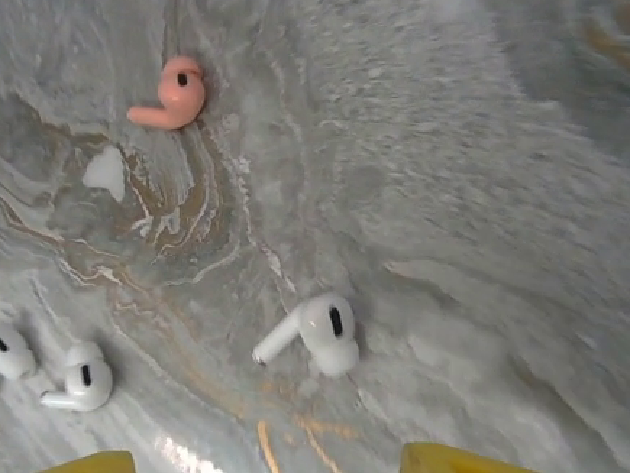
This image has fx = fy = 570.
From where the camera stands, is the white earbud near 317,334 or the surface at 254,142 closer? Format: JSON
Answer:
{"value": "white earbud near 317,334"}
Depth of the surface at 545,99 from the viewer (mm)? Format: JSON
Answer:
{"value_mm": 148}
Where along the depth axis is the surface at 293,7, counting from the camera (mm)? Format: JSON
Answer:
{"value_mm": 179}
